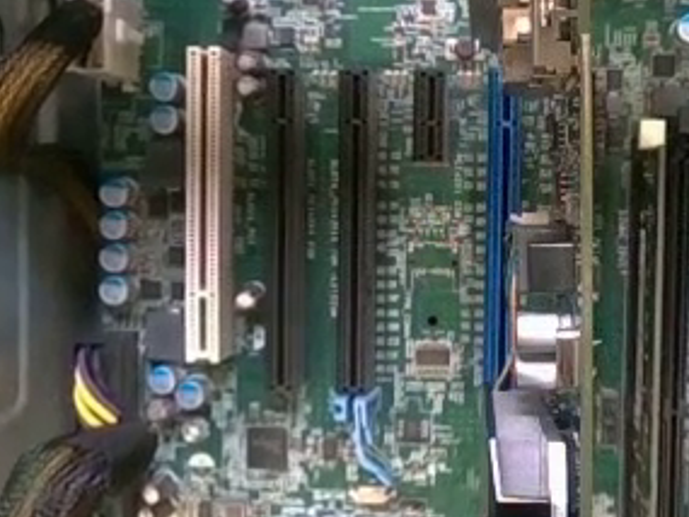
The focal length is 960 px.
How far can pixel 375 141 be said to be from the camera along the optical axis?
26.6 cm

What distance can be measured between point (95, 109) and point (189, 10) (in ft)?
0.126

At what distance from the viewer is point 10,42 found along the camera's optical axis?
24.8cm

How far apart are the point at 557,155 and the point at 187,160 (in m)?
0.100

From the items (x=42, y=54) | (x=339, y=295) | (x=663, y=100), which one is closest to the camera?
(x=42, y=54)

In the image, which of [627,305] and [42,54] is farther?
[627,305]

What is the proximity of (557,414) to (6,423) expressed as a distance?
0.152 meters

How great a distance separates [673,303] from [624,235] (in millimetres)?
23

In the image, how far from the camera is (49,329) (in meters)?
0.266

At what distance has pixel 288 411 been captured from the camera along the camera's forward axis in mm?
276

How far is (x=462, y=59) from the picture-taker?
0.859 ft

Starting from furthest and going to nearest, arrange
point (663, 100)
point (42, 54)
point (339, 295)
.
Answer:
1. point (339, 295)
2. point (663, 100)
3. point (42, 54)

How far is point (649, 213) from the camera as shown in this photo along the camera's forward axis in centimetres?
25.4

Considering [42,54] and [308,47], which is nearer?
[42,54]

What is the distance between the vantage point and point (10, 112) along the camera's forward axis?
0.213m

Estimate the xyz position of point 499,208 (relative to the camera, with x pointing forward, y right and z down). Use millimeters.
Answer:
(255, 42, -13)

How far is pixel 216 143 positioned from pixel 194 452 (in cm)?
8.9

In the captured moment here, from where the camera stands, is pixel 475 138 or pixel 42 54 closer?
pixel 42 54

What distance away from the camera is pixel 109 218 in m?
0.271

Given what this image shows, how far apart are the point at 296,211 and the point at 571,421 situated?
0.130 meters

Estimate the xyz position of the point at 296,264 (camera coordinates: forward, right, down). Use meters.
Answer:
(0.270, -0.013, 0.002)

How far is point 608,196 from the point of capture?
0.844 ft

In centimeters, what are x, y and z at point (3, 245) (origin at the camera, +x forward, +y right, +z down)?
(24.6, -8.3, -0.3)
